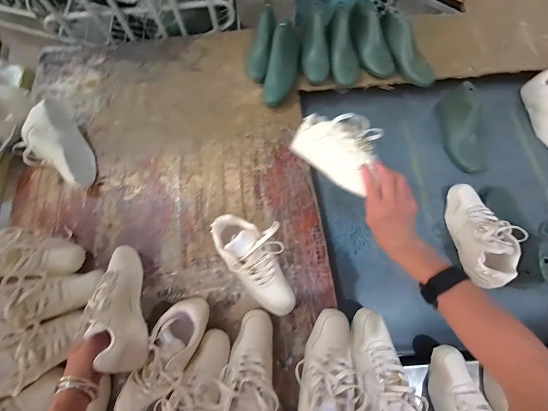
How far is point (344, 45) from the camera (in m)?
0.70
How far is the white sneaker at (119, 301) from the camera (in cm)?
49.6
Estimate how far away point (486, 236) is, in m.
0.57
